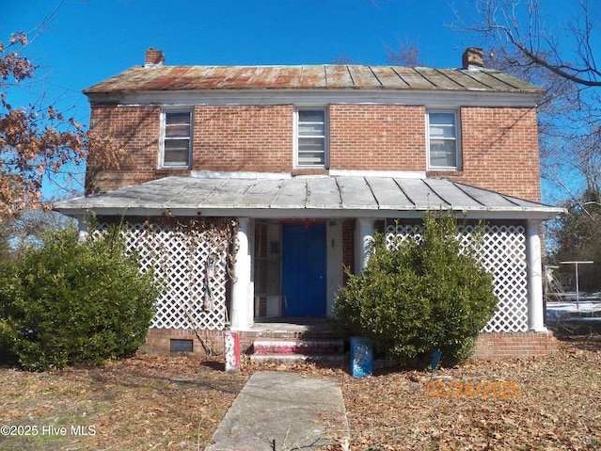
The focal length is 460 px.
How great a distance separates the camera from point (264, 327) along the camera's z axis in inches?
350

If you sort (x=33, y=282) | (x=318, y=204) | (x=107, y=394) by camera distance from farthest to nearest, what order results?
(x=318, y=204), (x=33, y=282), (x=107, y=394)

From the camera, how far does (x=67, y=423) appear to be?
16.0ft

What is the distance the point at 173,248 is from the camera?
28.2 ft

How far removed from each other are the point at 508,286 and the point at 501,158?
3.29m

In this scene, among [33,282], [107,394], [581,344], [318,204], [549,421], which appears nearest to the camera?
[549,421]

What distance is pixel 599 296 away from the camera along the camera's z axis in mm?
24755

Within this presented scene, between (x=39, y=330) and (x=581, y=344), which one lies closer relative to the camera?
(x=39, y=330)

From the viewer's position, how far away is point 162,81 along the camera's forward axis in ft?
37.1

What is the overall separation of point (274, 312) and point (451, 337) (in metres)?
4.41

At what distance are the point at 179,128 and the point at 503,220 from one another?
23.9 ft

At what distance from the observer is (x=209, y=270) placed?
334 inches

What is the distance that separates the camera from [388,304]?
279 inches

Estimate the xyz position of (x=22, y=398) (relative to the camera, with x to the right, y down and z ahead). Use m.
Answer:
(-3.42, 2.13, 5.70)

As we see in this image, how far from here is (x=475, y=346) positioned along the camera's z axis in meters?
8.29

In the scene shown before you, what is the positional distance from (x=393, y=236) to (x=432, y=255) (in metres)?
1.02

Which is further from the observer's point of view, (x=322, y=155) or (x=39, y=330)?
(x=322, y=155)

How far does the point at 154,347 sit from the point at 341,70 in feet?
27.5

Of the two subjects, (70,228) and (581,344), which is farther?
(581,344)

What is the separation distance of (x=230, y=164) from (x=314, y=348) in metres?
4.57

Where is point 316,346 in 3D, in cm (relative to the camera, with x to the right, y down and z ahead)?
(28, 216, 826)

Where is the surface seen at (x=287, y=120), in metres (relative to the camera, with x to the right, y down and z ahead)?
(-0.30, -2.39, 10.53)

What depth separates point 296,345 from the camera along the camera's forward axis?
27.0ft
